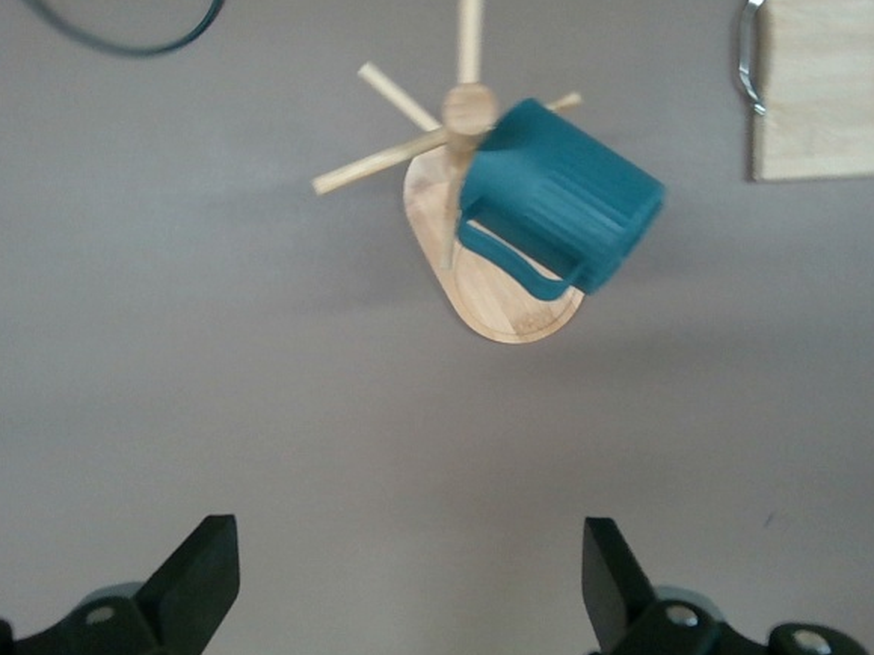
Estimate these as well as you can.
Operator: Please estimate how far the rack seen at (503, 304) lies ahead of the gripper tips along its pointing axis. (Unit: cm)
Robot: 41.5cm
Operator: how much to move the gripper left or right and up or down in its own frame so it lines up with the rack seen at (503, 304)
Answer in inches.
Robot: right 2.5in and up 2.1in
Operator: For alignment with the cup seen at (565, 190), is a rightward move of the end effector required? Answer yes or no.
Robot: yes
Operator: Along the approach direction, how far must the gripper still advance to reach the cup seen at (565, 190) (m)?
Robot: 0.164m
